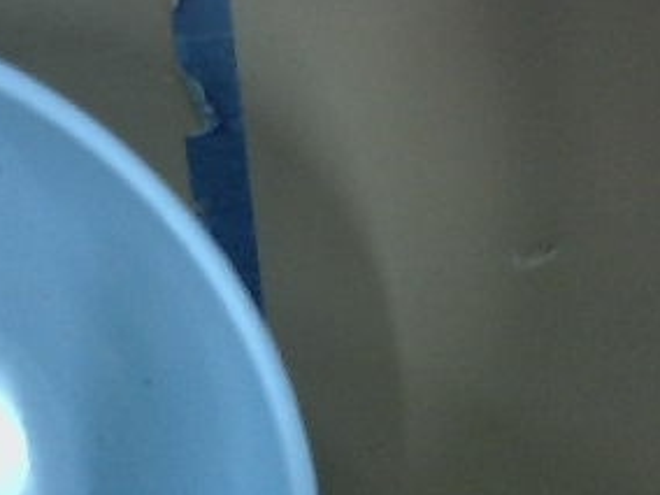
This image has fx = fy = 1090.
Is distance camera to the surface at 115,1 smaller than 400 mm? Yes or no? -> Yes.
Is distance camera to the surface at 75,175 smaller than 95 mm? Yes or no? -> No.
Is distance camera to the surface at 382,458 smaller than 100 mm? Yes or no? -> No.
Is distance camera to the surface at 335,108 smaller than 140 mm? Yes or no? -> No.
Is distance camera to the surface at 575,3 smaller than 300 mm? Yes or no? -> Yes.
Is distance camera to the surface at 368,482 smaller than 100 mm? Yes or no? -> No.
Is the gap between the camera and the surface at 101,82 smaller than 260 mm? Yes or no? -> Yes.
